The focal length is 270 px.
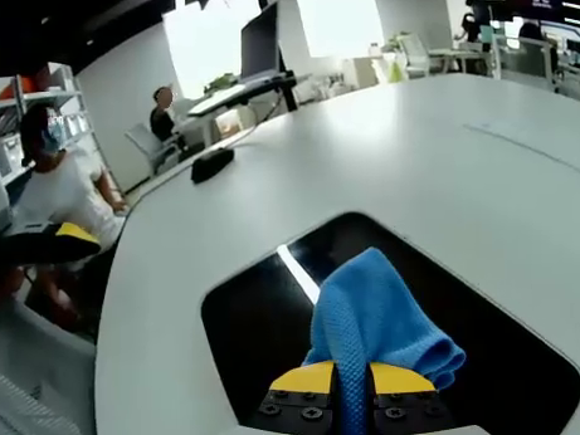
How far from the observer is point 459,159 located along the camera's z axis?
10.09 inches

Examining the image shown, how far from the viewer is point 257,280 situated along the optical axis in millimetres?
197

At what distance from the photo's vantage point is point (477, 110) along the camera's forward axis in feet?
1.277

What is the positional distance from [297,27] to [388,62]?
6.075ft

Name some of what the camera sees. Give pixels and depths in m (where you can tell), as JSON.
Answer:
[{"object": "dark rectangular mirror", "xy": [512, 379]}, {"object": "crumpled blue cleaning cloth", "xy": [371, 314], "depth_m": 0.112}]

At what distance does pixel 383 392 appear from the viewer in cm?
7.1

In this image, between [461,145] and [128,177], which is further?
[128,177]

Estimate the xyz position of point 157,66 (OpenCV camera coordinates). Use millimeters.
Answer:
(-2279, -2490, 3469)

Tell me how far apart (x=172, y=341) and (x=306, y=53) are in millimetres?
5013

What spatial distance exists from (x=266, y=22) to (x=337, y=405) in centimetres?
86.5

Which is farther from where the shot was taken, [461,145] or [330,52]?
[330,52]

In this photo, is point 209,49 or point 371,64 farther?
point 371,64

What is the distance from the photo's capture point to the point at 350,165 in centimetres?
31.3

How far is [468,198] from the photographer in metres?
0.199

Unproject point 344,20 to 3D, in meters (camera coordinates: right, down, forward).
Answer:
(0.780, -3.745, 3.936)

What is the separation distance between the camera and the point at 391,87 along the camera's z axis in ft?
2.276

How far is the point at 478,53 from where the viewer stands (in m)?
2.627

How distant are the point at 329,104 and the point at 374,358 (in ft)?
2.180
